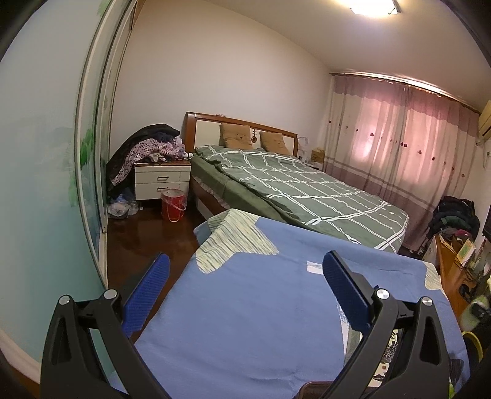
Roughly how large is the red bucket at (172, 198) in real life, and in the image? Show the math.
Physical size ≈ 35.0 cm
Edges: (173, 188), (173, 222)
Apparent size = 222 - 188 = 34 px
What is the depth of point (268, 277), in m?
0.291
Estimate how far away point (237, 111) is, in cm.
244.6
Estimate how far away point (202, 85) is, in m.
2.032
